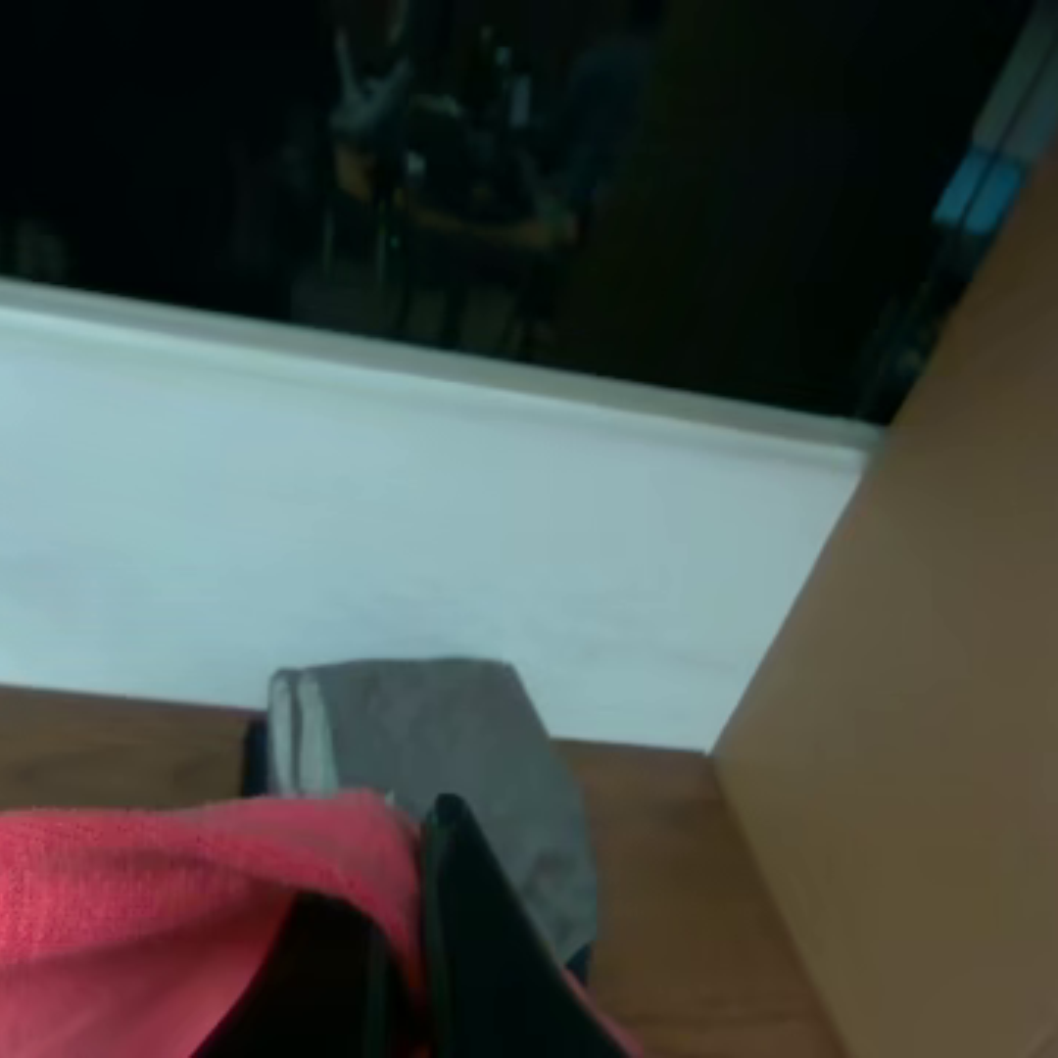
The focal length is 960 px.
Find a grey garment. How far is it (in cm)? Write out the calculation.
Position in the image: (404, 730)
Endpoints: (292, 670), (589, 844)
Apparent span = √((589 - 292)² + (844 - 670)²) = 344 px
True span ≈ 28.0 cm
Depth = focal length × true span / apparent span = 960 × 28.0 / 344 = 78.1 cm
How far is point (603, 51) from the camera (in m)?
0.715
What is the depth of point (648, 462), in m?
0.825
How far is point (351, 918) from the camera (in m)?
0.069
